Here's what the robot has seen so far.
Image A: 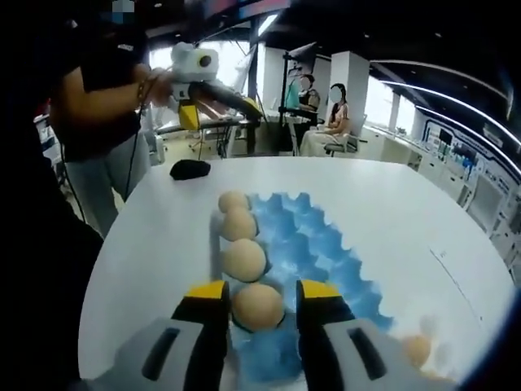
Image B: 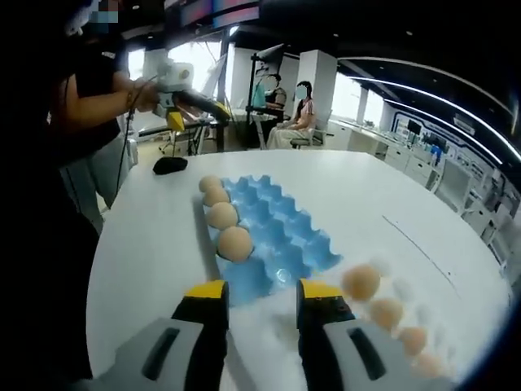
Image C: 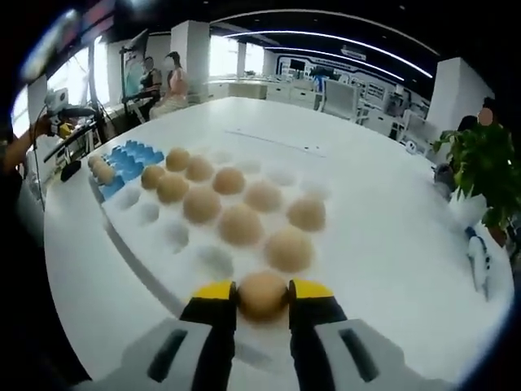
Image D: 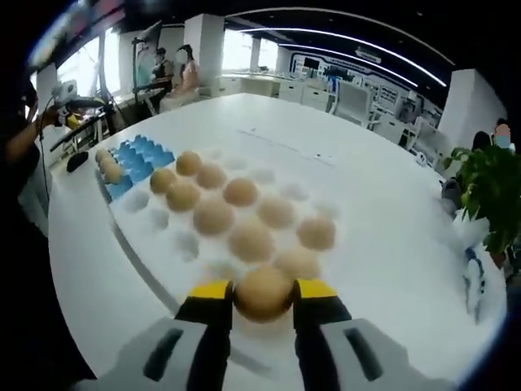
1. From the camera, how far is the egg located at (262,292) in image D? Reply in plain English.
Roughly 0.088 meters from the viewpoint.
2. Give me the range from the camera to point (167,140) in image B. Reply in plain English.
Somewhere near 3.285 meters.
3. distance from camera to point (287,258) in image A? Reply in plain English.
0.174 meters from the camera.
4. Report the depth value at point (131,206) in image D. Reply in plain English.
Roughly 0.183 meters.
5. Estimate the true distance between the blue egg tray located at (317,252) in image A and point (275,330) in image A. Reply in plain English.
Just about 0.097 meters.
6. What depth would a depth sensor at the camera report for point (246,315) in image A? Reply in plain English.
Depth: 0.103 meters.
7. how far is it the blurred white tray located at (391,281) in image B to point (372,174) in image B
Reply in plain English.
roughly 0.528 meters
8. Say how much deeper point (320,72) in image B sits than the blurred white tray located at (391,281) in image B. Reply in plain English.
Just about 3.018 meters.
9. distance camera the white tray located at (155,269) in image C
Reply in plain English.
It's roughly 0.124 meters from the lens.
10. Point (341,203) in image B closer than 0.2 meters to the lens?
Nope.
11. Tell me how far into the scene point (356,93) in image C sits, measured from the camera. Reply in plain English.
About 1.264 meters.
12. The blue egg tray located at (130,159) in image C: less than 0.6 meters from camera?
Yep.
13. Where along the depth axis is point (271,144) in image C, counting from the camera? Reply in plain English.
0.397 meters or so.
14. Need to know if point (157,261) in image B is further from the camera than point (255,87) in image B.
Nope.
